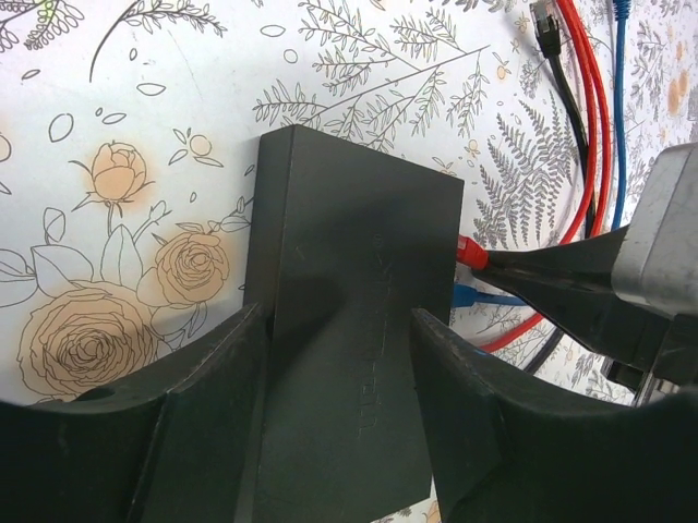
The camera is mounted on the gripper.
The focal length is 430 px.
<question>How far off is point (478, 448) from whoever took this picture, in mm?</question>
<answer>76 millimeters.</answer>
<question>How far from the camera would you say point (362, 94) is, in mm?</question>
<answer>198 millimeters.</answer>
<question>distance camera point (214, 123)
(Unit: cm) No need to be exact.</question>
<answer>16 centimeters.</answer>
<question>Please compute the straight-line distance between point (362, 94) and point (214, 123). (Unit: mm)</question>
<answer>76 millimeters.</answer>
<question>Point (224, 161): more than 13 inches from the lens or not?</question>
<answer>No.</answer>
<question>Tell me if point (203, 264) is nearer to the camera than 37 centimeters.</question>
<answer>Yes.</answer>
